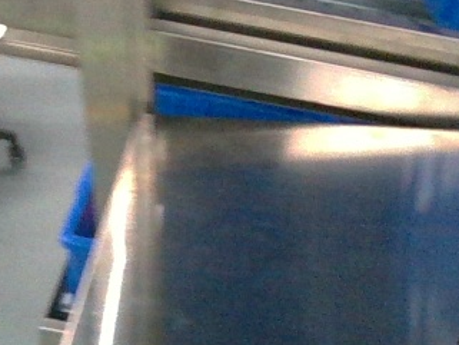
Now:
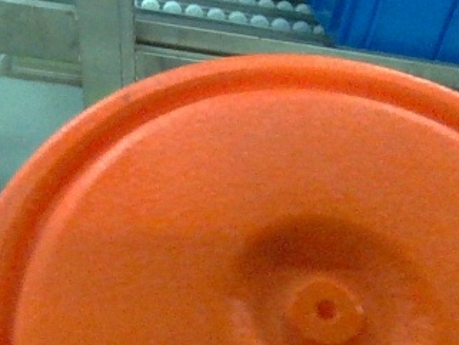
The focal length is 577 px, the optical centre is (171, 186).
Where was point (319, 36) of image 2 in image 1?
[414, 4]
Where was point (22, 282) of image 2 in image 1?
out of view
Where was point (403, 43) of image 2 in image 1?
out of view
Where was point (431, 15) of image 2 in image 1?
out of view
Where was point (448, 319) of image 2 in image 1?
out of view
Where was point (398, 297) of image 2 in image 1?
out of view
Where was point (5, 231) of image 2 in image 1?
moved
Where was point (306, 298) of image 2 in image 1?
out of view
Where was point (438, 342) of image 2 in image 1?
out of view
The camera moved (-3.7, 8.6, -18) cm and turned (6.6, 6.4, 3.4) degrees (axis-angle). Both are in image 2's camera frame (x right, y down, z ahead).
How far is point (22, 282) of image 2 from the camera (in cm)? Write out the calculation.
Same point in image 1: out of view, so can't triangulate
Depth ≈ 7.4 cm
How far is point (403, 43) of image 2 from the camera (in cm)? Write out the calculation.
Same point in image 1: out of view, so can't triangulate
Depth ≈ 78.3 cm
